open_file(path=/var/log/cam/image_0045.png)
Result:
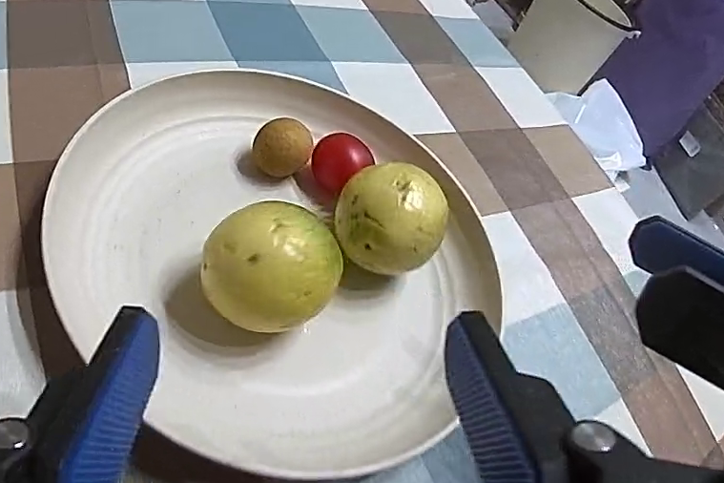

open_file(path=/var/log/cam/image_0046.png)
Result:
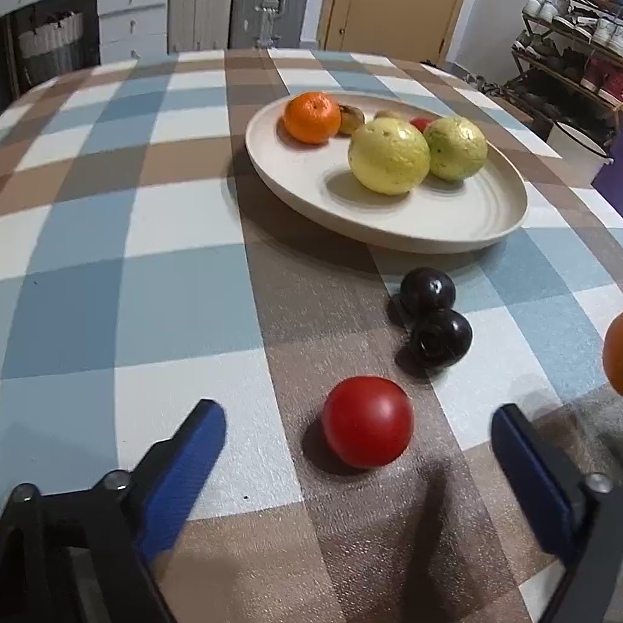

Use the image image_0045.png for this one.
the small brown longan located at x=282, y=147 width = 29mm
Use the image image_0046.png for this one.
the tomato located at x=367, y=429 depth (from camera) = 118mm
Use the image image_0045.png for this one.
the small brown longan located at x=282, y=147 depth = 291mm
